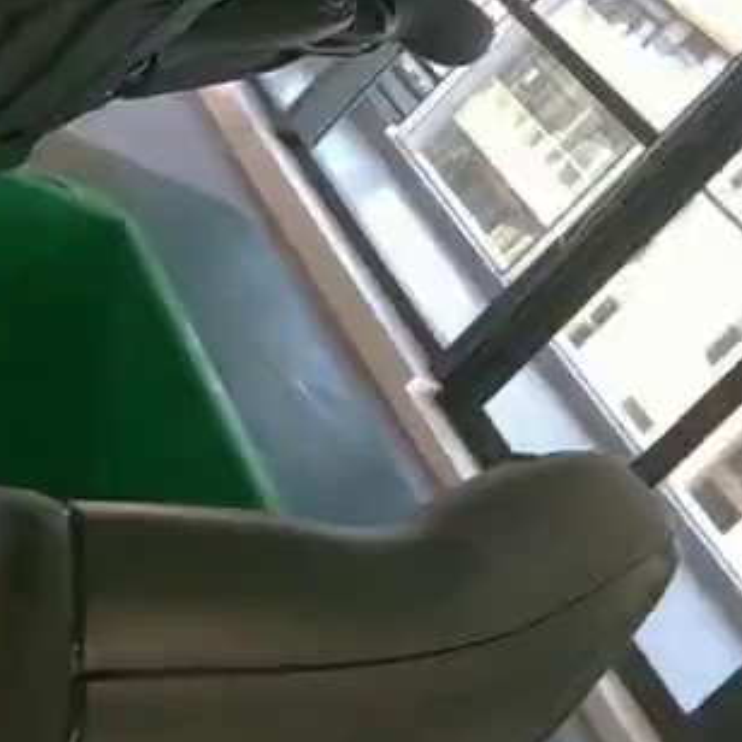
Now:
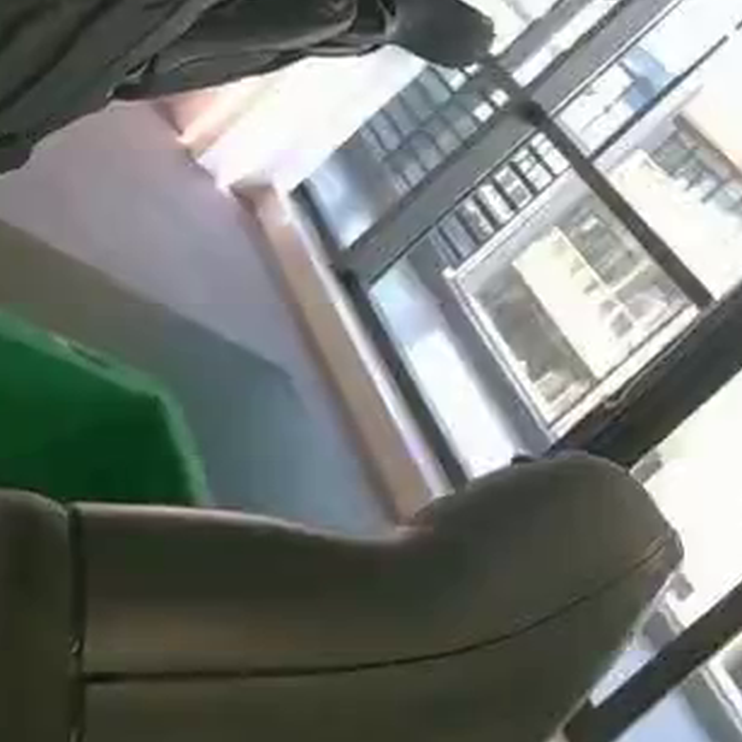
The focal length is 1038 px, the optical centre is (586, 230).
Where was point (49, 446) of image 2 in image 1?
[17, 272]
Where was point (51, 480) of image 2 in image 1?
[24, 303]
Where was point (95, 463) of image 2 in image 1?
[65, 285]
